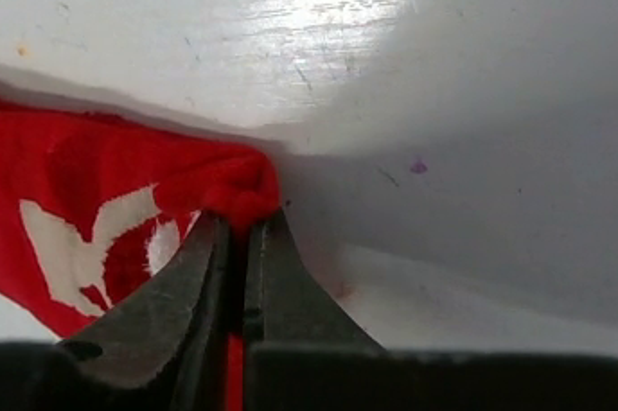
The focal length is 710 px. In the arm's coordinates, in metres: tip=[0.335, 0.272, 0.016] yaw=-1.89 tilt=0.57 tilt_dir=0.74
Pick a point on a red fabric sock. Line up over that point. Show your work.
Red fabric sock: at (51, 209)
Spot straight below the gripper: (261, 205)
Error right in the picture ~ -0.051 m
Error up in the picture ~ -0.012 m
Picture right, in the arm's axes = (cos(yaw), sin(yaw)) = (cos(-1.89), sin(-1.89)) = (-0.314, -0.949)
Picture up, in the arm's axes = (-sin(yaw), cos(yaw)) = (0.949, -0.314)
Move = error right * picture right + error up * picture up = -0.051 * (-0.314, -0.949) + (-0.012) * (0.949, -0.314) = (0.005, 0.052) m
New position = tip + move = (0.335, 0.272) + (0.005, 0.052) = (0.340, 0.324) m
Length of the move = sqrt(0.005**2 + 0.052**2) = 0.052 m
Already lined up (within 0.02 m)? 0.052 >= 0.02, so no
